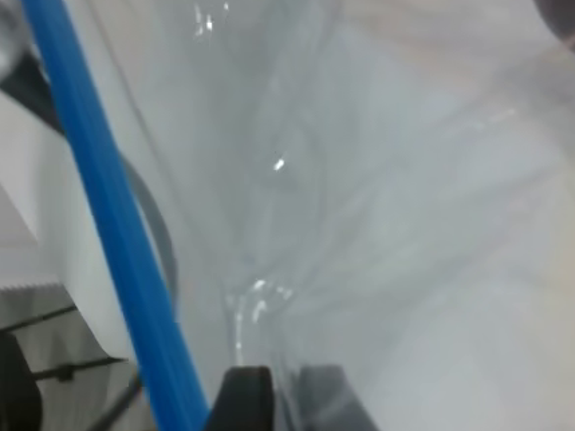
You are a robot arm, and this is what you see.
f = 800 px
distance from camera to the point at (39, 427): 61 cm
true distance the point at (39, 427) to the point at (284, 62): 38 cm
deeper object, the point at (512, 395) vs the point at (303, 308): the point at (303, 308)
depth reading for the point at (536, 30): 28 cm
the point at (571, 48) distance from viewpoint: 27 cm
